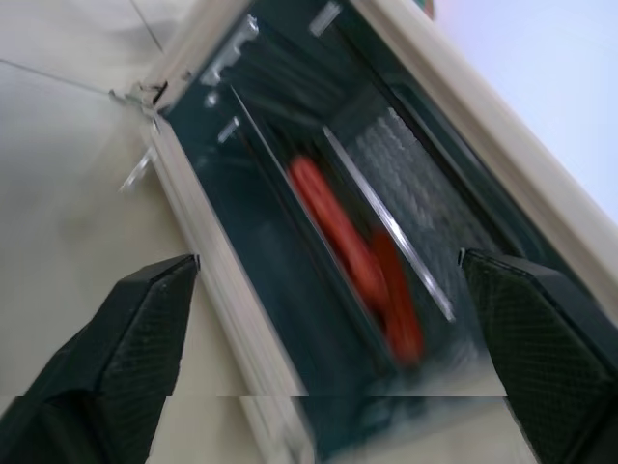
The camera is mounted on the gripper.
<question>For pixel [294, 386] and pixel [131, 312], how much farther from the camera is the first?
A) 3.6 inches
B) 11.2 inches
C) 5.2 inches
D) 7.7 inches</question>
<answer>C</answer>
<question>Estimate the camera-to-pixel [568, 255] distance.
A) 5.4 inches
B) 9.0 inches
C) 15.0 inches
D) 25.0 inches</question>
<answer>A</answer>
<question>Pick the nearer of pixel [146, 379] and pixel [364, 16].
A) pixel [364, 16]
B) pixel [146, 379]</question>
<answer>B</answer>
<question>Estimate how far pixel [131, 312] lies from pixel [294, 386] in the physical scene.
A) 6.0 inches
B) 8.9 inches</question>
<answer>A</answer>
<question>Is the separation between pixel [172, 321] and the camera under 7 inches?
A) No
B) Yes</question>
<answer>B</answer>
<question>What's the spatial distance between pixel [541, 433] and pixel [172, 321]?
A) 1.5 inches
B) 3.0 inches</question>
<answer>B</answer>
